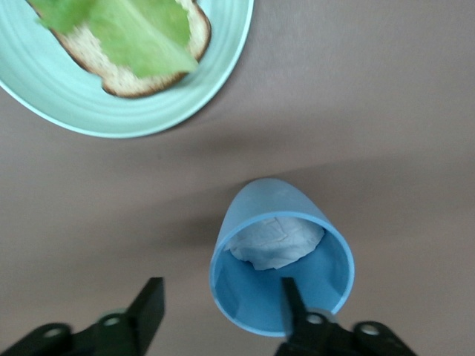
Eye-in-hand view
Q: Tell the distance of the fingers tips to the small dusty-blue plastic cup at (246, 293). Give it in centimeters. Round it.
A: 3 cm
